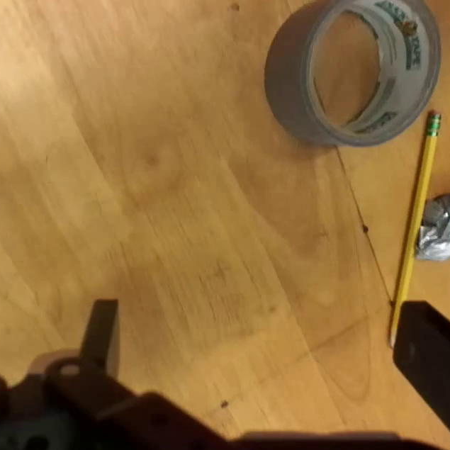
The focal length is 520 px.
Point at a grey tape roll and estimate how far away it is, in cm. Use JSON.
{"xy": [397, 15], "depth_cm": 31.3}
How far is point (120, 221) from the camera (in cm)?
34.1
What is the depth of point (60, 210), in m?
0.330
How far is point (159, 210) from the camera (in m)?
0.345
